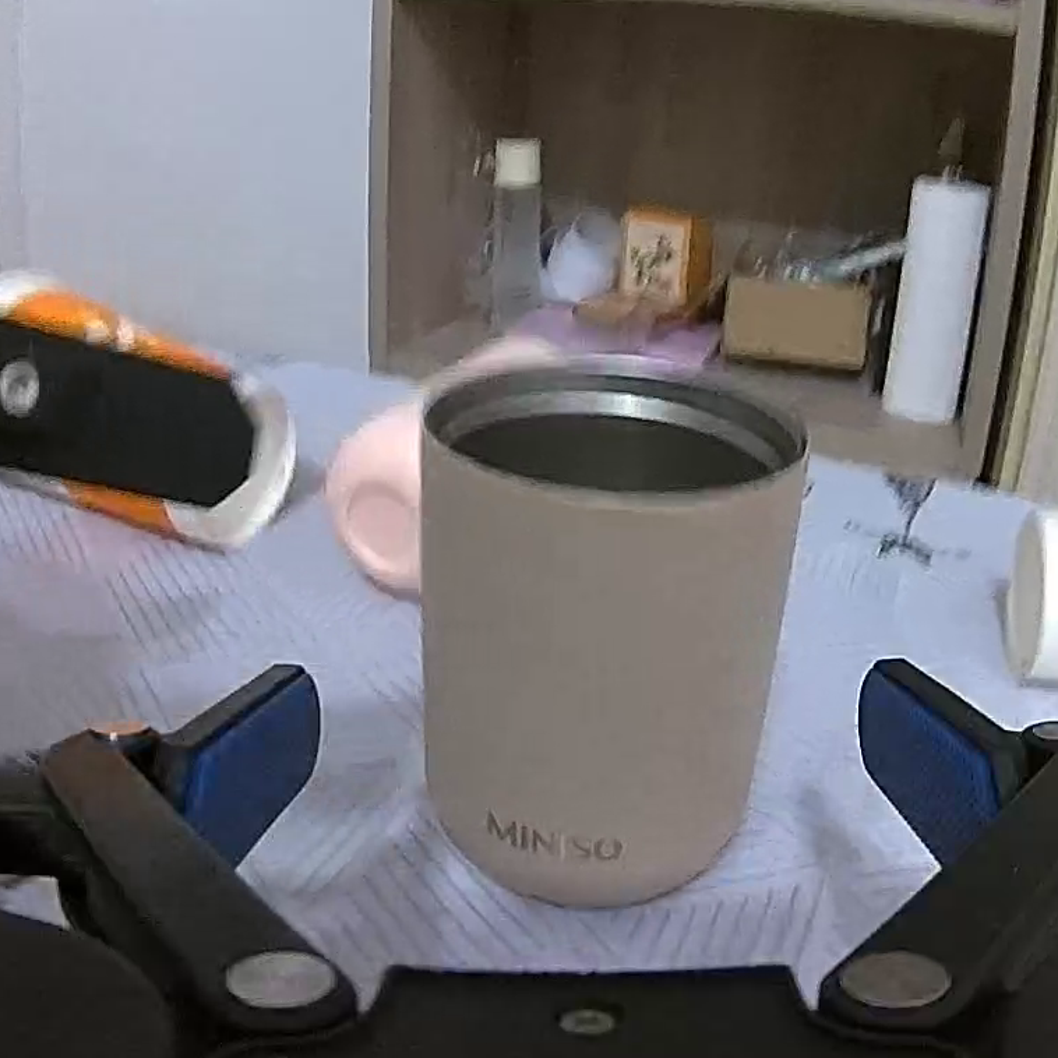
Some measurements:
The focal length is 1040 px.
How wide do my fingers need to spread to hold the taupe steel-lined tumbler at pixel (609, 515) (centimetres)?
6.9 cm
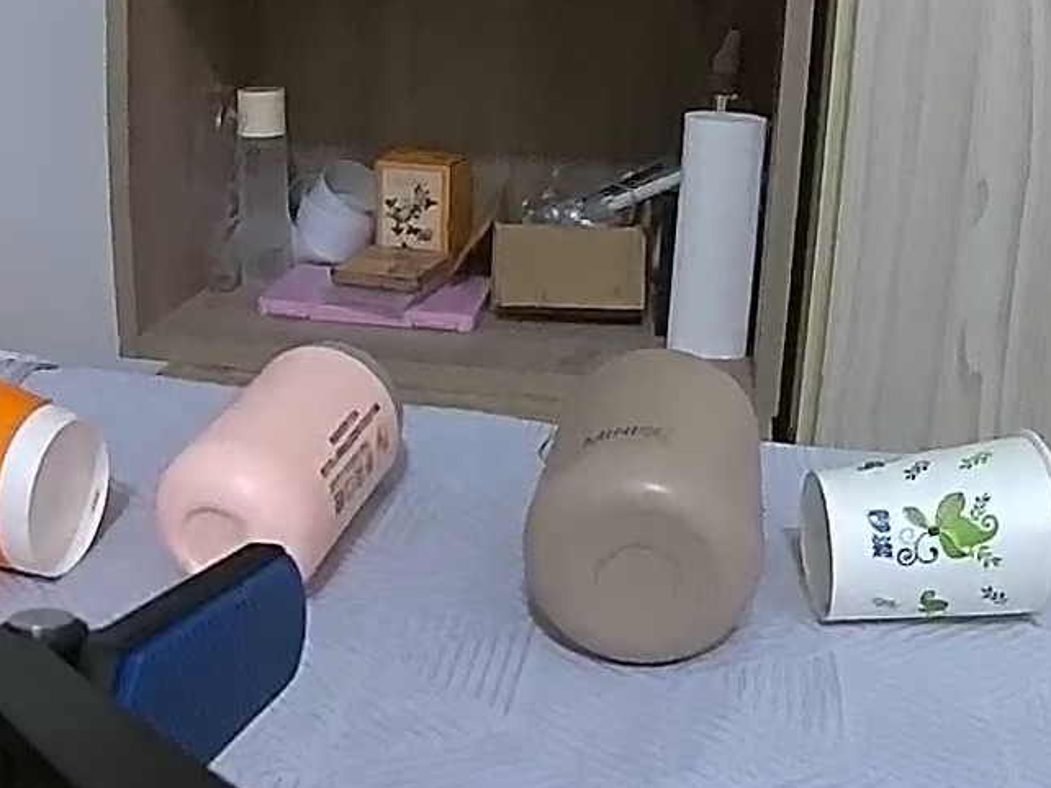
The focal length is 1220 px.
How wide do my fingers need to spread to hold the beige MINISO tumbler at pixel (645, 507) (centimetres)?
7.0 cm
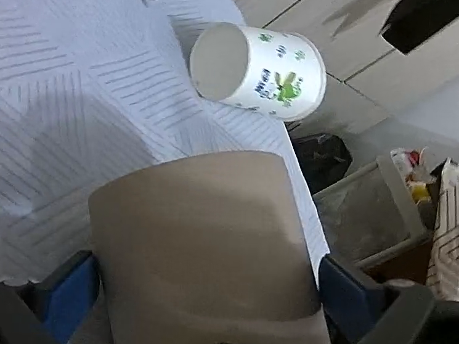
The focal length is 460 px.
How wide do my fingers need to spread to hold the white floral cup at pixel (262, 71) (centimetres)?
5.5 cm
